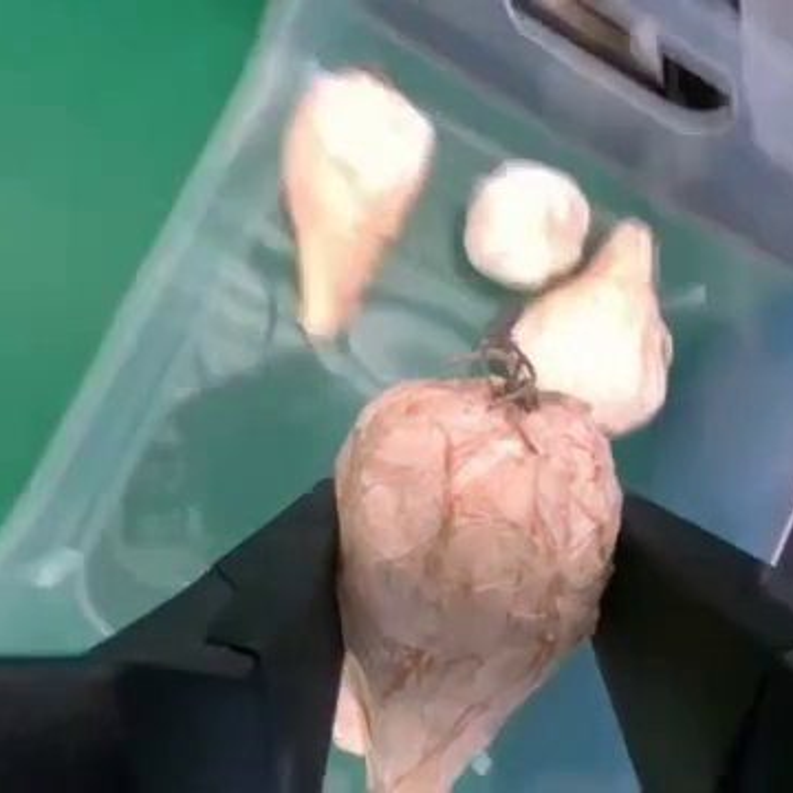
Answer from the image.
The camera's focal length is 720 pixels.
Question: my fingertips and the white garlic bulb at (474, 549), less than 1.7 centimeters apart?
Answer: No

